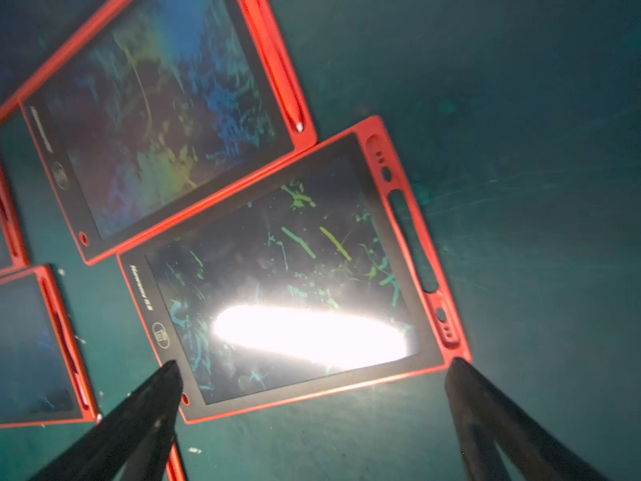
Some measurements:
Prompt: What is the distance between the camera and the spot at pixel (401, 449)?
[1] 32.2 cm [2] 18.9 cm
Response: [2] 18.9 cm

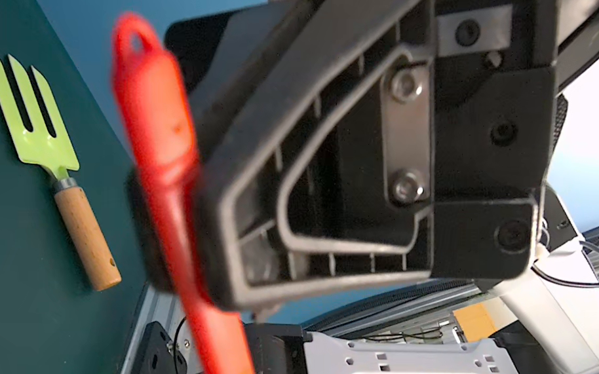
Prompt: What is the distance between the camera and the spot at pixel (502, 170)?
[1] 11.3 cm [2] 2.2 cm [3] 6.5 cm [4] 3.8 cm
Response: [1] 11.3 cm

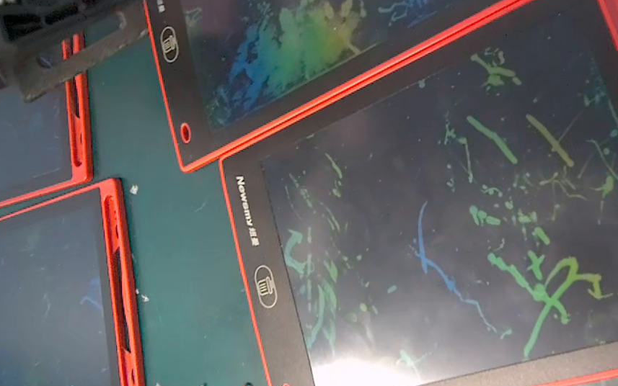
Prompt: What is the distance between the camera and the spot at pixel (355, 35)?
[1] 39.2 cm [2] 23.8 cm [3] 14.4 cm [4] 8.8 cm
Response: [2] 23.8 cm

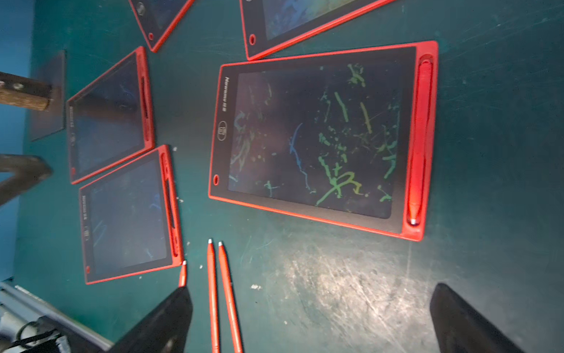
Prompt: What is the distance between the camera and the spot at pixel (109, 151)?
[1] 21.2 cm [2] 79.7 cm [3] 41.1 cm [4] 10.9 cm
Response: [3] 41.1 cm

